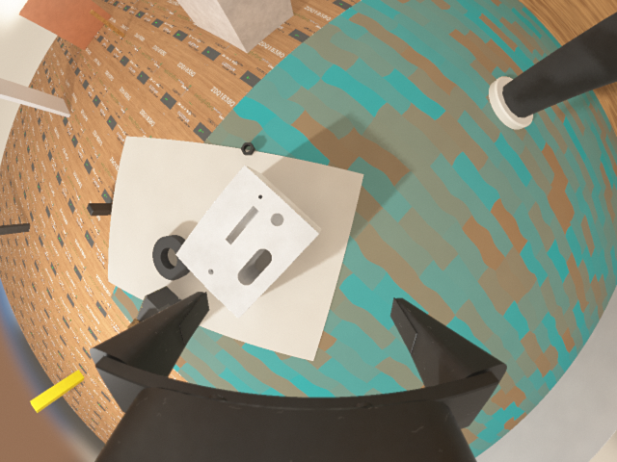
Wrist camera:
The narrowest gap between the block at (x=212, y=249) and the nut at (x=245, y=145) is 2.9 cm.
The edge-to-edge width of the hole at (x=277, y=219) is 1.4 cm.
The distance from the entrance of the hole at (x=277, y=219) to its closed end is 0.9 cm.
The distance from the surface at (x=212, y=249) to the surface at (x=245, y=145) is 14.3 cm.
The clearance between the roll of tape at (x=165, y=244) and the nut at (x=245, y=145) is 15.0 cm.
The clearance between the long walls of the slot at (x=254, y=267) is 1.9 cm.
